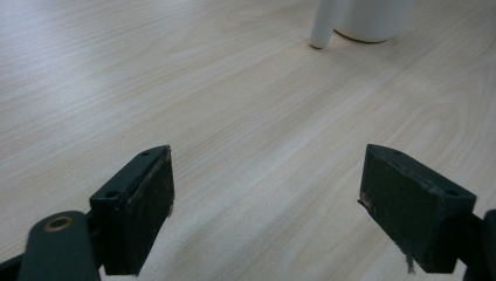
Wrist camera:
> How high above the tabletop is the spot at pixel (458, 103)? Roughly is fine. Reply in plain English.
The spot at pixel (458, 103) is 0 cm above the tabletop.
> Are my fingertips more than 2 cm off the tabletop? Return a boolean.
True.
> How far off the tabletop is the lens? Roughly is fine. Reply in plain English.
The lens's height over the tabletop is 13 cm.
